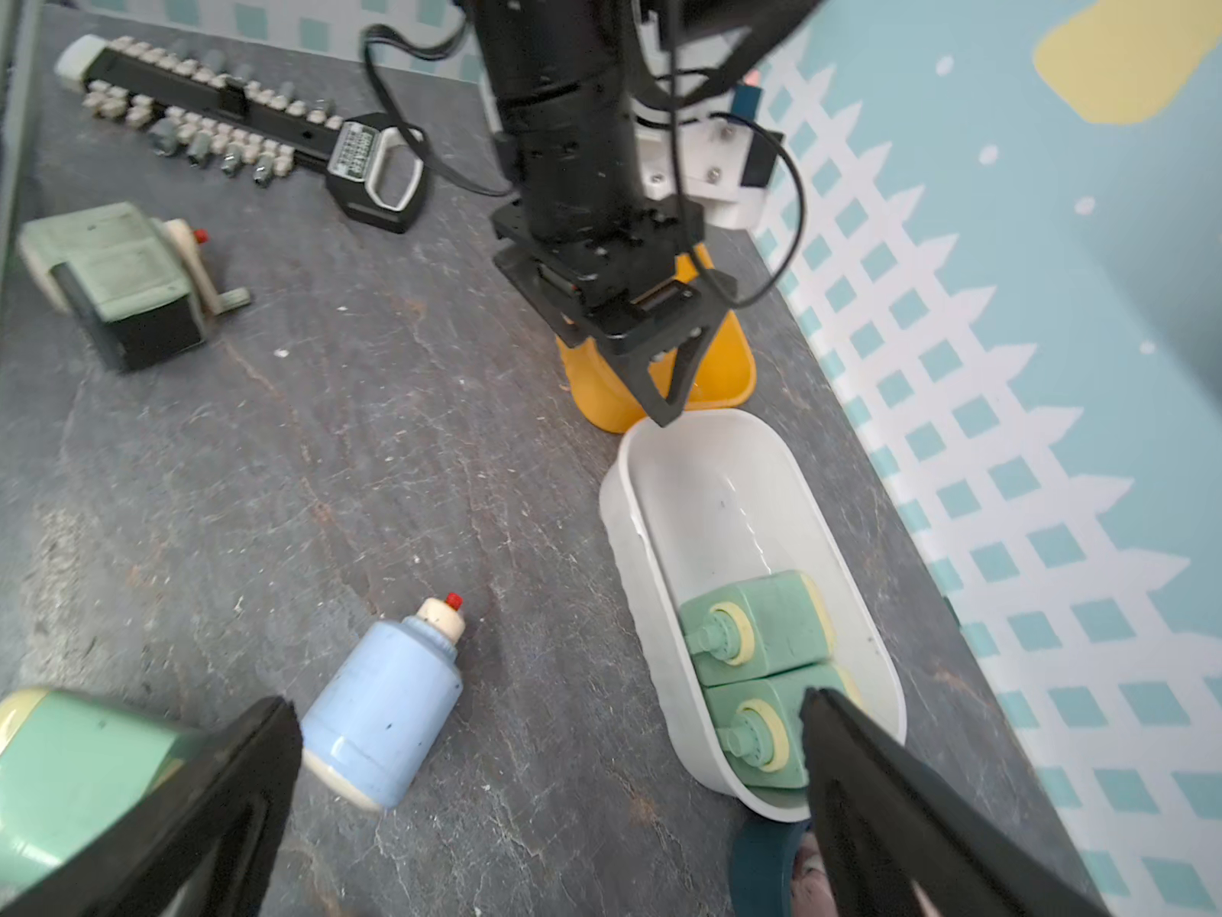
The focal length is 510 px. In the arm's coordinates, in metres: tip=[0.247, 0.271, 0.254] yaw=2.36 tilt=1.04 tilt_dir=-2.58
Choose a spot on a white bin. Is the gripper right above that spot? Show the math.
White bin: pixel (711, 513)
Spot straight below the gripper: (416, 754)
Gap right in the image ≈ 0.243 m
Gap up in the image ≈ 0.175 m
Image right, in the arm's axes = (cos(yaw), sin(yaw)) = (cos(2.36), sin(2.36)) = (-0.710, 0.704)
Image up, in the arm's axes = (-sin(yaw), cos(yaw)) = (-0.704, -0.710)
Move = gap right * image right + gap up * image up = 0.243 * (-0.710, 0.704) + 0.175 * (-0.704, -0.710) = (-0.296, 0.047) m
Target = tip + move = (0.247, 0.271) + (-0.296, 0.047) = (-0.049, 0.318) m
Distance to move = sqrt((-0.296)^2 + 0.047^2) = 0.300 m
Lined up (within 0.02 m)? 0.300 >= 0.02, so no
